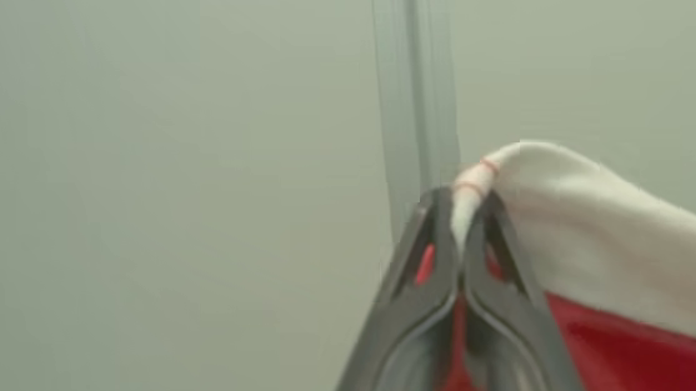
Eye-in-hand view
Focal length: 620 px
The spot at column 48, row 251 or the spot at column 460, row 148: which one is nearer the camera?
the spot at column 48, row 251
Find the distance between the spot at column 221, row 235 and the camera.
48.1 centimeters
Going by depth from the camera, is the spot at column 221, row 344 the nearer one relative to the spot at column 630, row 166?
yes
